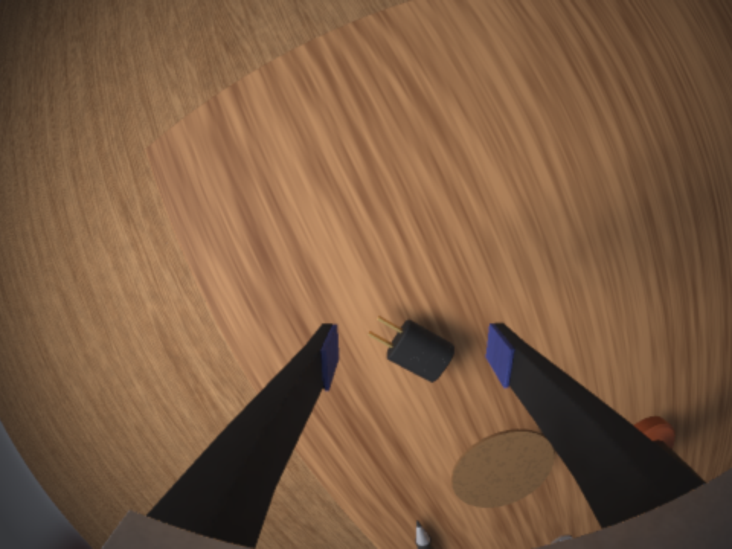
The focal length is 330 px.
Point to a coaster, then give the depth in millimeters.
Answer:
(502, 468), 246 millimeters

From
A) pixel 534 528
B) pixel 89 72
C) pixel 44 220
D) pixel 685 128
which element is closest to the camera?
pixel 685 128

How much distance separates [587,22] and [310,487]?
1.758m

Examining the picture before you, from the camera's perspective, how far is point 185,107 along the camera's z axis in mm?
1109

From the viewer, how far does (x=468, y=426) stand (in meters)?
0.245

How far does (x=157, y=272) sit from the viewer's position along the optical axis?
1233 millimetres

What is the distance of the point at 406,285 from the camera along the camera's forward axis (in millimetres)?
230

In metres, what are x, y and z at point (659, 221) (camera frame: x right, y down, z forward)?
(0.247, -0.045, 0.202)

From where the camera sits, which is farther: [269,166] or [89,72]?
[89,72]

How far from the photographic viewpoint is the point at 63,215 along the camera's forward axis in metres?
1.246

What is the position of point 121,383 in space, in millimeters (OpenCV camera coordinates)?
(-1298, 567, 1365)

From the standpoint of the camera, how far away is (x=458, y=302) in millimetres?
228

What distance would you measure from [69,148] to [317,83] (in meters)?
1.901

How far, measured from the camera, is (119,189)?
1191mm

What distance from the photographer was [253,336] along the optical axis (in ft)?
0.808

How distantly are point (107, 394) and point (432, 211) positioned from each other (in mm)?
2035

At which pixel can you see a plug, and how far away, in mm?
(417, 349), 211 mm

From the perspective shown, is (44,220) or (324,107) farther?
(44,220)

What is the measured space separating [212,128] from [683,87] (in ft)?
1.397
